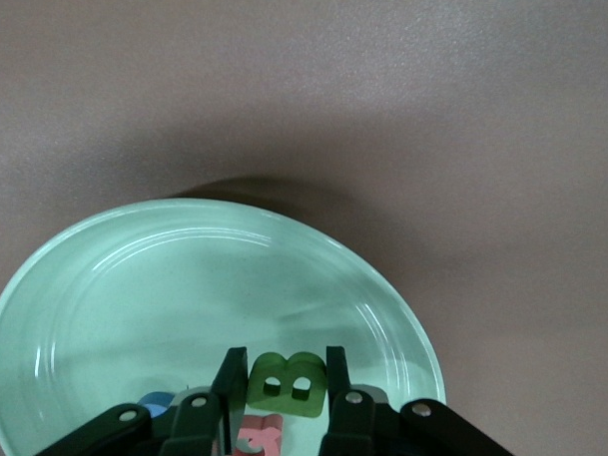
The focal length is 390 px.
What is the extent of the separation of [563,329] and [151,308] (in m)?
0.19

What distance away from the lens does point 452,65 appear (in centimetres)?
14.2

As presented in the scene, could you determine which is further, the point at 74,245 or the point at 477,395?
the point at 477,395

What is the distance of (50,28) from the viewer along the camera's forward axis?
0.486 ft

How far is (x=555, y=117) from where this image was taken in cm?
14.4

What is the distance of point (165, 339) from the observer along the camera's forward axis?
18.1cm

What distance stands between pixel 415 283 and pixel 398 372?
0.133 feet

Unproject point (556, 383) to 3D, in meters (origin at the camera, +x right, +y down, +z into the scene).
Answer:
(0.119, 0.073, 0.178)

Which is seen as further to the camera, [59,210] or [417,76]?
[59,210]

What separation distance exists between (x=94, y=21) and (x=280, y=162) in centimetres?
8.7

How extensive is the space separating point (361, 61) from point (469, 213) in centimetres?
7.4

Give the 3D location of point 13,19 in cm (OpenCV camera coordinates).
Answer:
(-11.1, -8.0, 14.8)

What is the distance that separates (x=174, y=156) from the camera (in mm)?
159

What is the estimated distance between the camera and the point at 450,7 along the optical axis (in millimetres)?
136

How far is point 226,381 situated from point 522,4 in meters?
0.17

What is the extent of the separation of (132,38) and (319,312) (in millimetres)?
134

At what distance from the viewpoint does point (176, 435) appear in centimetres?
9.8

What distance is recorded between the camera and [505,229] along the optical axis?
158 millimetres

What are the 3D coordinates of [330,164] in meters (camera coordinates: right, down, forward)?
(0.011, -0.026, 0.155)

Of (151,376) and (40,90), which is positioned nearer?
(40,90)

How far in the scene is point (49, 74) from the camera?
15.3 centimetres
